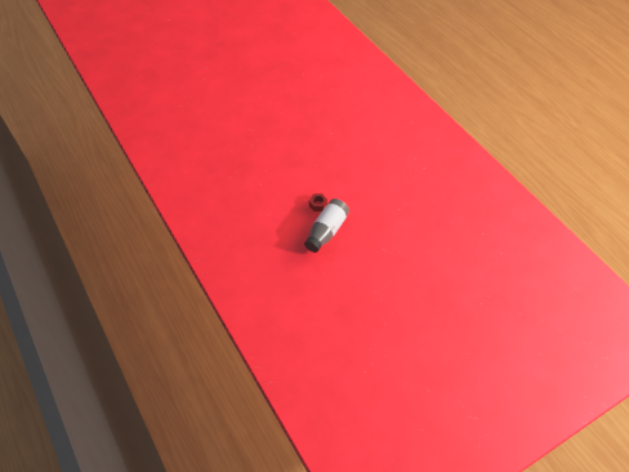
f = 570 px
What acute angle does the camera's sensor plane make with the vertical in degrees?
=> About 54°
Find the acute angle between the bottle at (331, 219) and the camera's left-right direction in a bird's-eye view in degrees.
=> About 60°
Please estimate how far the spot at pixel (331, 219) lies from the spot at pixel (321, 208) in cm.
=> About 6 centimeters
